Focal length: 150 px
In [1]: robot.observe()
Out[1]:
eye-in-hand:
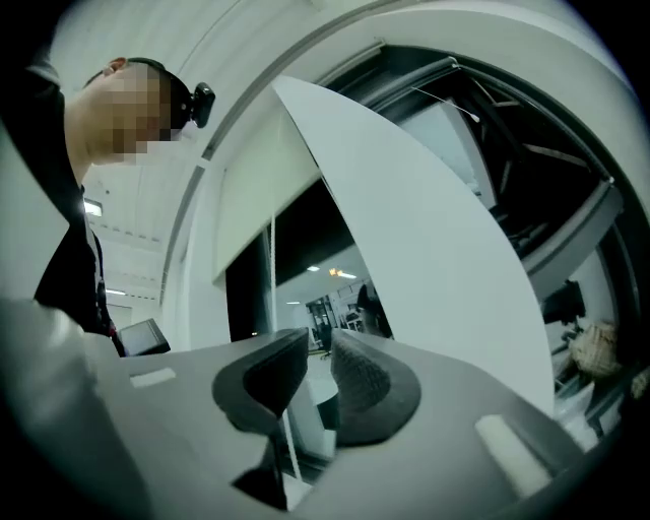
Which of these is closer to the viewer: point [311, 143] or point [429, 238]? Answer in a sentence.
It looks like point [429, 238] is nearer.

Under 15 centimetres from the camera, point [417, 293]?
yes

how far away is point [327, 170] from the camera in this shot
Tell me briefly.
About 14.2 centimetres from the camera.

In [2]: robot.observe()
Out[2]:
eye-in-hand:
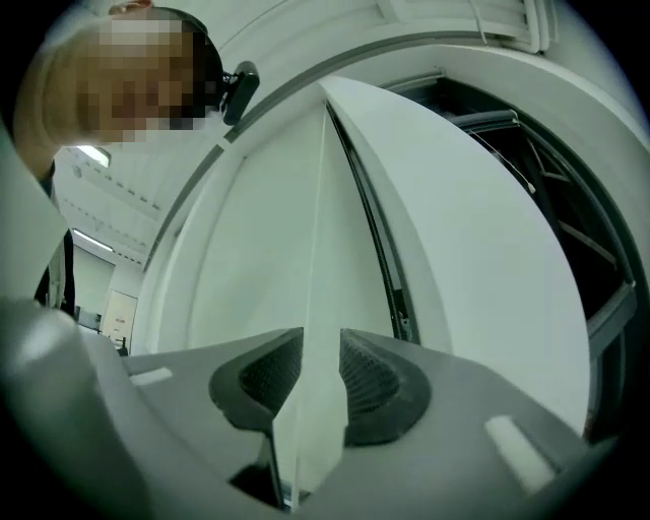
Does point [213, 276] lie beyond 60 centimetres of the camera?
no

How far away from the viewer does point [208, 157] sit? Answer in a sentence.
I'd say 98.7 centimetres.

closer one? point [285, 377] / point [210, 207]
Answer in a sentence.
Point [285, 377] is closer to the camera.

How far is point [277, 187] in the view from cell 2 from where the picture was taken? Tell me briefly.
43.1 centimetres, roughly.

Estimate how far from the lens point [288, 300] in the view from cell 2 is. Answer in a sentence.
It's roughly 24.4 centimetres from the lens.

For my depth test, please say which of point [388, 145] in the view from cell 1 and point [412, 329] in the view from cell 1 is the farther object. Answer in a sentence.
Point [388, 145] in the view from cell 1 is the farther one.

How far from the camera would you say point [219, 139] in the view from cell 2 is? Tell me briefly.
About 86.0 centimetres.

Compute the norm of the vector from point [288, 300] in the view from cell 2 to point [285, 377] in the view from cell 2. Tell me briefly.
Around 16.9 centimetres.

